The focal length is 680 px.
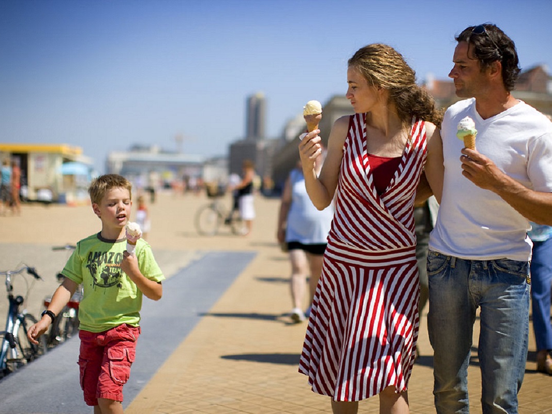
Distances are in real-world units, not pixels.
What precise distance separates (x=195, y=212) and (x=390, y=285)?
97.7 feet

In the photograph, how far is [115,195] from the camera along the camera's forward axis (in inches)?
127

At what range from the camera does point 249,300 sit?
8477mm

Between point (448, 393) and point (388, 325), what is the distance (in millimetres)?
395

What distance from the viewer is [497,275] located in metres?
2.63

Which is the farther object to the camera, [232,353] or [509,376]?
[232,353]

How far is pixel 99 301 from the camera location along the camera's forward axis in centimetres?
318

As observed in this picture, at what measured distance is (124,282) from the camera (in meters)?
3.21

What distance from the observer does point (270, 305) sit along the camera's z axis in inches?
325

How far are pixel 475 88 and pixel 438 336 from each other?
102 cm

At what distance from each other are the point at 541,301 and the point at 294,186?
284 cm

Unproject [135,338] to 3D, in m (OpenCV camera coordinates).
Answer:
(-0.67, 0.63, 3.26)

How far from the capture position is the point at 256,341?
6.23 metres

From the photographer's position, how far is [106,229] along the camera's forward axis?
3295 mm

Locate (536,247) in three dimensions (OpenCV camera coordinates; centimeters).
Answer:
(189, 29, 486)

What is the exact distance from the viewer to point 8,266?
291 inches

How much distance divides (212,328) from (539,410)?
3.38 meters

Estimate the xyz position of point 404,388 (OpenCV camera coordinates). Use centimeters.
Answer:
(52, 74, 274)

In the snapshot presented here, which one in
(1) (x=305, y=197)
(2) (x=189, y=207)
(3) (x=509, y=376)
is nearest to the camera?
(3) (x=509, y=376)

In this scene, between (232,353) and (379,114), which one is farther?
(232,353)

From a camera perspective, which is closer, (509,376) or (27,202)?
(509,376)

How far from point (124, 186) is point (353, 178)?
117cm

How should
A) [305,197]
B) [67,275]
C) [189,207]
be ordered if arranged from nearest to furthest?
[67,275] < [305,197] < [189,207]
